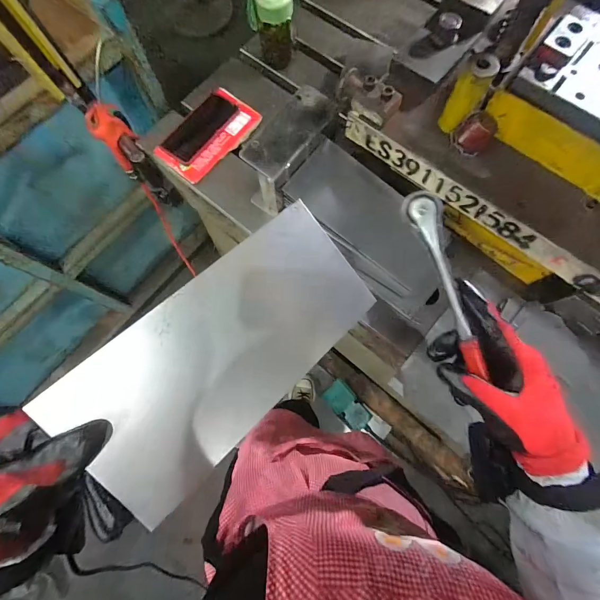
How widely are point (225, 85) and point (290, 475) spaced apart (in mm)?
760

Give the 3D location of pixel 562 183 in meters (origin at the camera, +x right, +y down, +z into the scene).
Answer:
(0.382, -0.169, 0.482)

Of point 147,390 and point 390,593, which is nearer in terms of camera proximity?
point 390,593

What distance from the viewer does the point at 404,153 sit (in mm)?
504

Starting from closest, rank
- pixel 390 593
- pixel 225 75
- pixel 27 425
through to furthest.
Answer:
pixel 390 593 → pixel 27 425 → pixel 225 75

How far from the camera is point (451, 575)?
209 mm

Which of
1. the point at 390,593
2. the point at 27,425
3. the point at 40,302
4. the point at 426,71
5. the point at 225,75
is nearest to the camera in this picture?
the point at 390,593

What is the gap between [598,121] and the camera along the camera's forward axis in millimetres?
407

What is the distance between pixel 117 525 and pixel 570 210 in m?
0.636

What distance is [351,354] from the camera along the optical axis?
1.264 meters

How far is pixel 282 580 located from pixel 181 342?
0.547ft

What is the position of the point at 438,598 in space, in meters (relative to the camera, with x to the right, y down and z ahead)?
(0.081, 0.174, 0.194)

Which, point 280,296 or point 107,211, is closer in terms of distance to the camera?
point 280,296

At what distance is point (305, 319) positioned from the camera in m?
0.287

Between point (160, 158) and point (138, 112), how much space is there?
41.6 cm

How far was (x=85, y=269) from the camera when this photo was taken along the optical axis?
1.134 m

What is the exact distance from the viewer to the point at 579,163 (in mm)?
451

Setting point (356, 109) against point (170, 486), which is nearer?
point (170, 486)

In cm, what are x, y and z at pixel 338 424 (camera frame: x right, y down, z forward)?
(14.6, 47.3, 125.6)

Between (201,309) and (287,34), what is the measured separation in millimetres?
668

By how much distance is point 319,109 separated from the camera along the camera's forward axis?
0.512 meters

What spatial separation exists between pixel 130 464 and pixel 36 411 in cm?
7.0

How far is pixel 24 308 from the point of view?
40.61 inches
